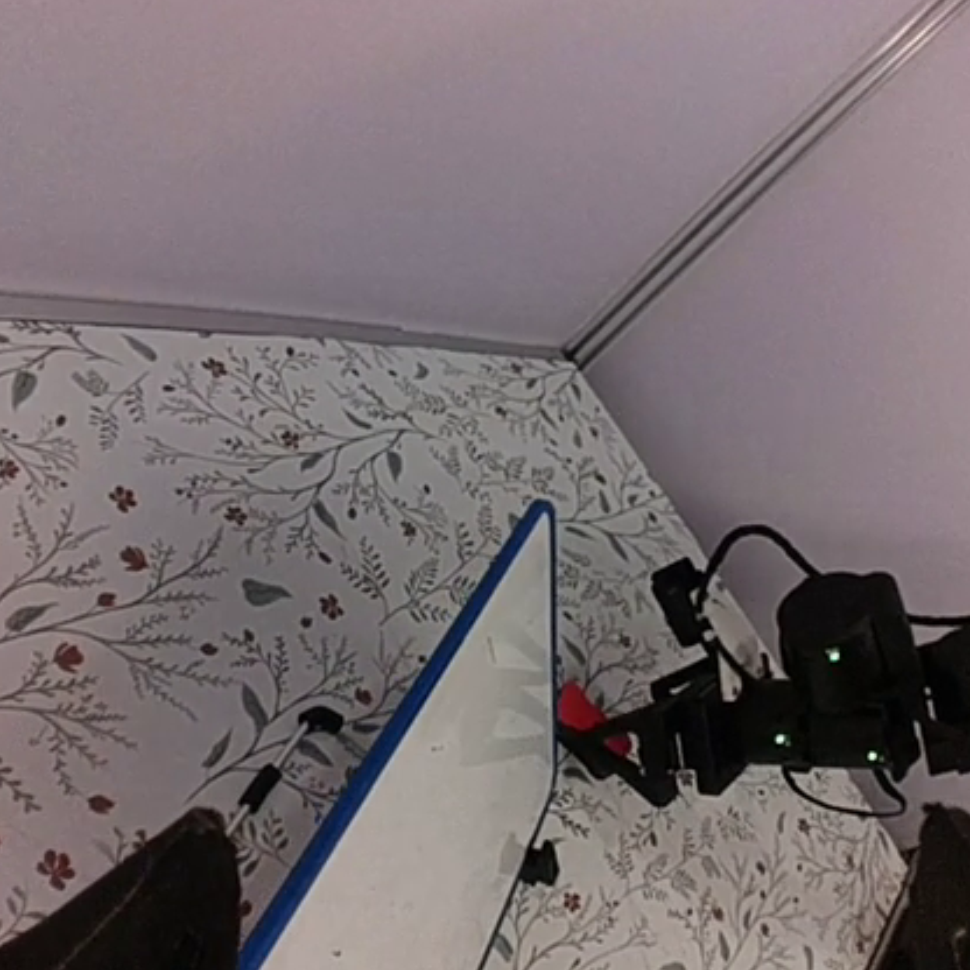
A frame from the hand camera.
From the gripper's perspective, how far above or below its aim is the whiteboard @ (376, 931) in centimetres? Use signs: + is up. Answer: -14.9
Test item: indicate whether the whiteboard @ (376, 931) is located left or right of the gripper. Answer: left
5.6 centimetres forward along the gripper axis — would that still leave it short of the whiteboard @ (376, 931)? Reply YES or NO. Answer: YES
